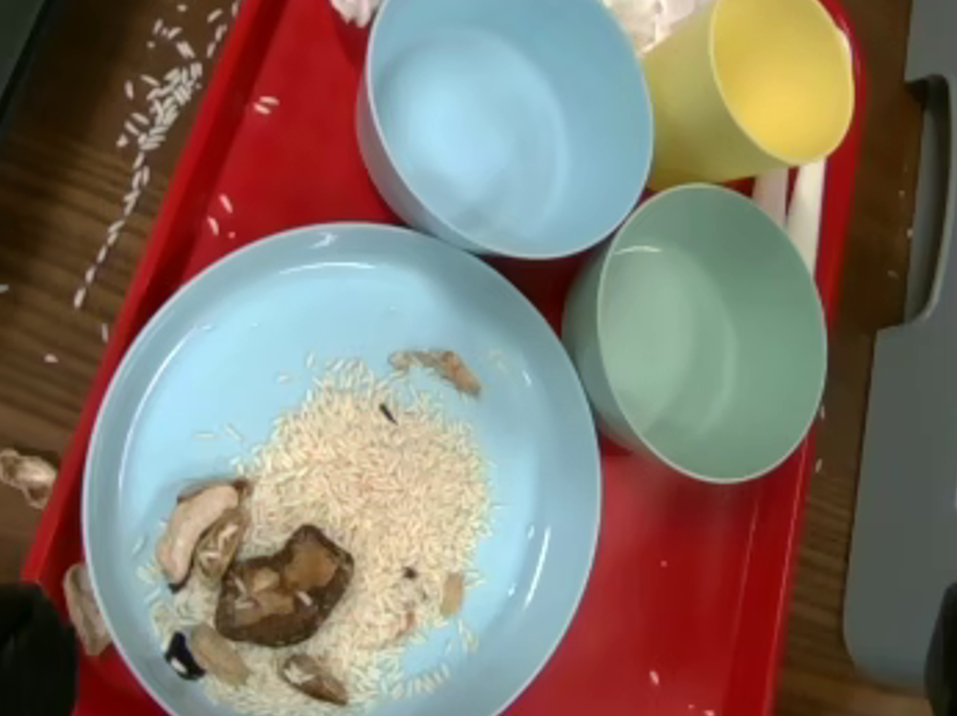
How far is the yellow cup beyond where the jaws currently end, along the gripper axis, in m? A rough figure will do. 0.33 metres
How far is the blue bowl @ column 504, row 120 beyond where the jaws currently end, along the gripper axis, in m? A rough figure will do. 0.30 metres
Sighting down the gripper, is the blue bowl @ column 504, row 120 within 0.01 metres of that line? True or false? false
how much do we shift the wrist sideways to center the fingers on the yellow cup
Report lengths in m. A rough figure will do. right by 0.11 metres
